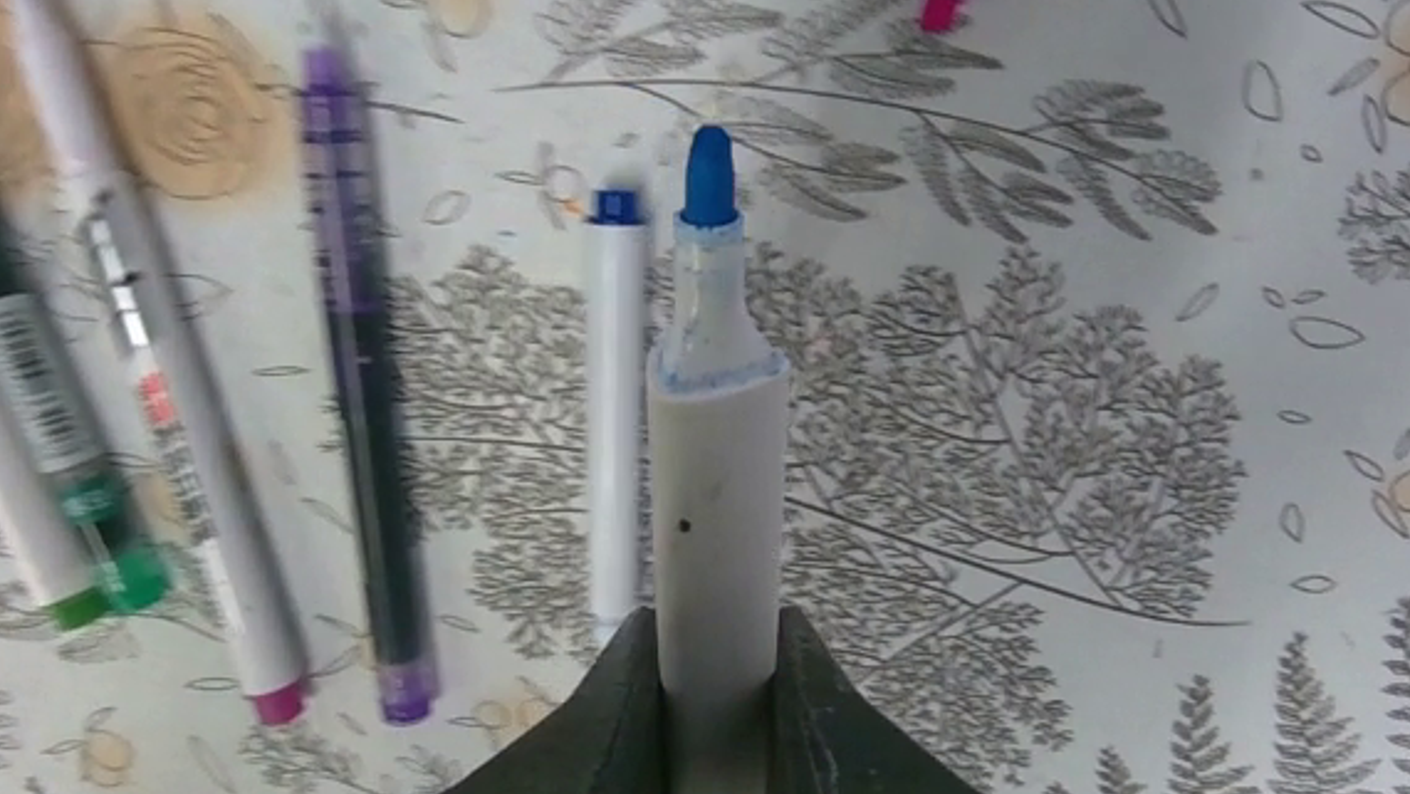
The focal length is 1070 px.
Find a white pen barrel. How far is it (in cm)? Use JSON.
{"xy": [716, 429], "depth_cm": 10.0}
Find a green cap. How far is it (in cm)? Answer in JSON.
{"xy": [82, 607], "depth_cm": 19.4}
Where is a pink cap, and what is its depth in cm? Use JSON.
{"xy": [278, 706], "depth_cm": 19.7}
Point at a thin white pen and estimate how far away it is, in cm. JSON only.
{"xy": [169, 367], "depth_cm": 17.8}
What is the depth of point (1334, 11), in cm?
15.4
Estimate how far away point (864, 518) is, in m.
0.185
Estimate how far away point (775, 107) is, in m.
0.164
